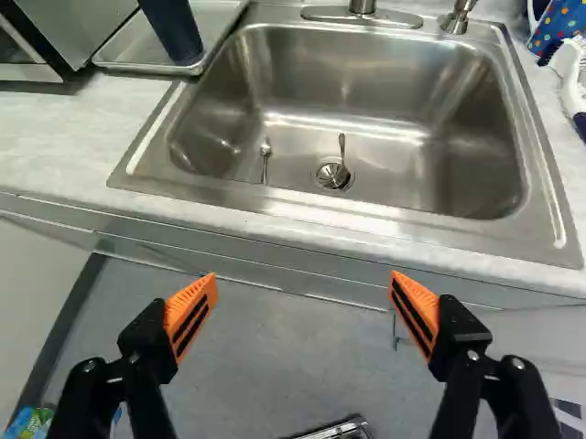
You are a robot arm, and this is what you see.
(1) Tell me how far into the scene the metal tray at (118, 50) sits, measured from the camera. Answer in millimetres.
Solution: Approximately 428 mm.
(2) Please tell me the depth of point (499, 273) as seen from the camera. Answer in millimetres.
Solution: Approximately 253 mm.
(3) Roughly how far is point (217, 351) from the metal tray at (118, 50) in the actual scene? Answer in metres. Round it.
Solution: Approximately 1.08 m.
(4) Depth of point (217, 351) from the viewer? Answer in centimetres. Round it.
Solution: Approximately 99 cm.
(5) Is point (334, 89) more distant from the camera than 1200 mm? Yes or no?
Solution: No.
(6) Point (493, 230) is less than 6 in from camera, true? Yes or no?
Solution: No.
